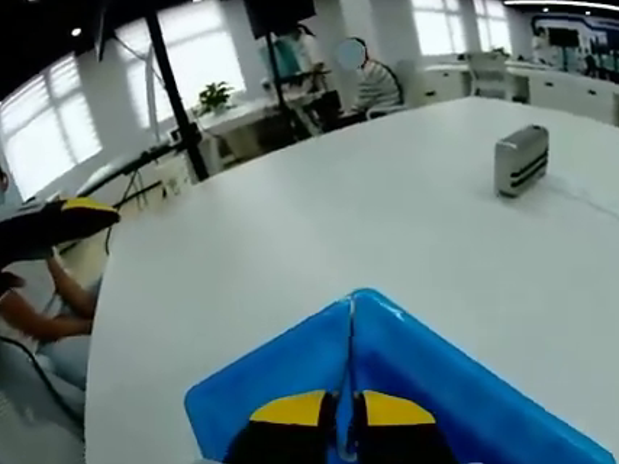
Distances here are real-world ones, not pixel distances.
[INFO] point column 584, row 200 → point column 212, row 245 length: 1.6 feet.
[INFO] camera range to point column 212, row 245: 1.2 feet.
[INFO] point column 237, row 113 farther than point column 518, row 299 by: 6.3 feet.
[INFO] point column 584, row 200 depth value: 0.9 feet.
[INFO] larger camera distance point column 422, row 36 or point column 402, row 36: Point column 422, row 36.
[INFO] point column 403, row 86 camera depth: 6.4 feet.
